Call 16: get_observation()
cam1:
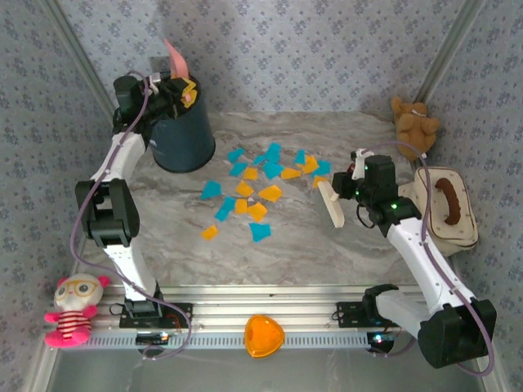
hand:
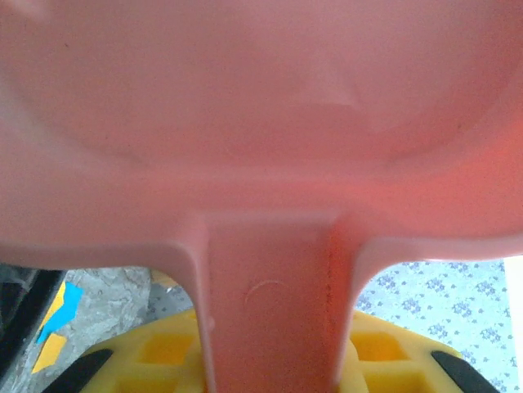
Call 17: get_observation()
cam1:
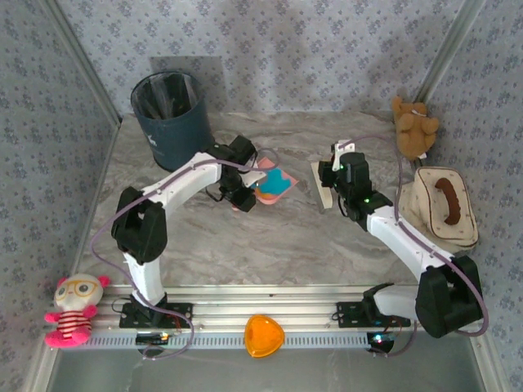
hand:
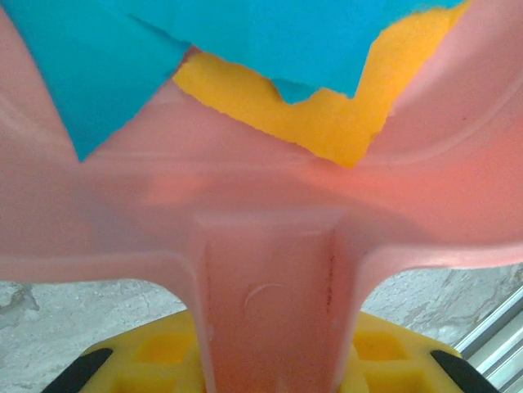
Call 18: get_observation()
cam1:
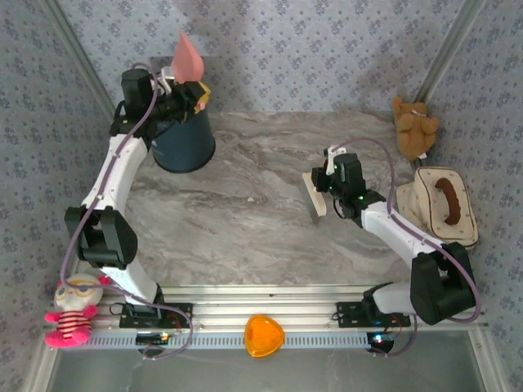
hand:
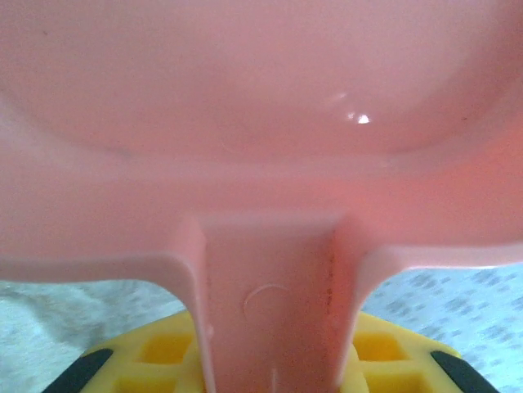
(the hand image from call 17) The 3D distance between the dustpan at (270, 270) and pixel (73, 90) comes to 5.5 centimetres.
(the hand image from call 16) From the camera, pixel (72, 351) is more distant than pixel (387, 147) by 43.3 centimetres.
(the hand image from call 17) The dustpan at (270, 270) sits 5.7 centimetres from the camera.
